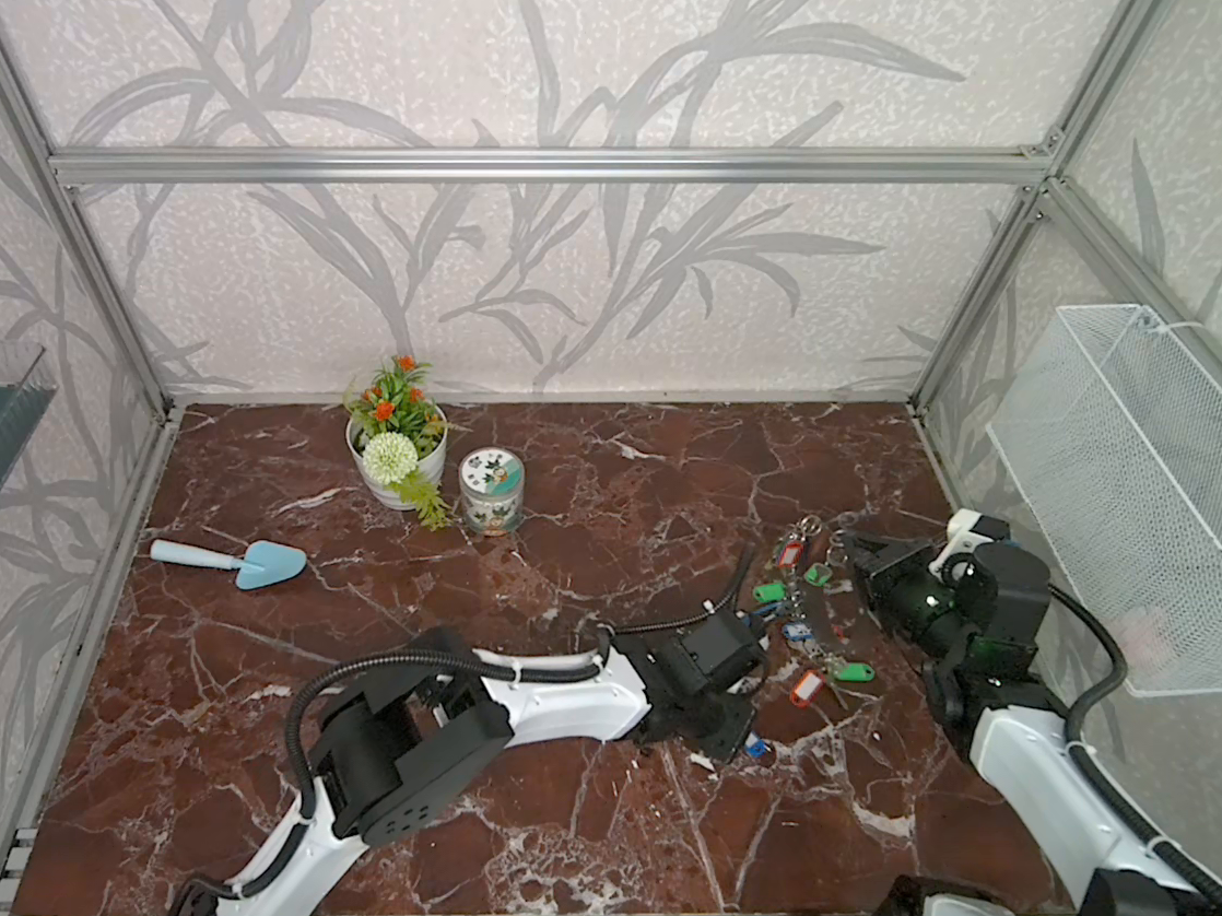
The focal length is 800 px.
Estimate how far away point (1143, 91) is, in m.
0.86
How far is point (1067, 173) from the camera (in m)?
0.96
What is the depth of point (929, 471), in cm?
116.5
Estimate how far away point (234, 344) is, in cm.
120.8
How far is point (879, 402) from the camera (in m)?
1.26
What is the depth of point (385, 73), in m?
0.91
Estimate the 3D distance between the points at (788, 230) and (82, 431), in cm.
98.9
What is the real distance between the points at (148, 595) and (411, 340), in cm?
50.8
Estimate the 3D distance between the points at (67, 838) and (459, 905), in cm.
41.6
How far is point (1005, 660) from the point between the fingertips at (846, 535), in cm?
22.4
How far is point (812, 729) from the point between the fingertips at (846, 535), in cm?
23.2
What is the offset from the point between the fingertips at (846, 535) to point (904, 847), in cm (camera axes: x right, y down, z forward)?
4.7, 32.0, -3.0
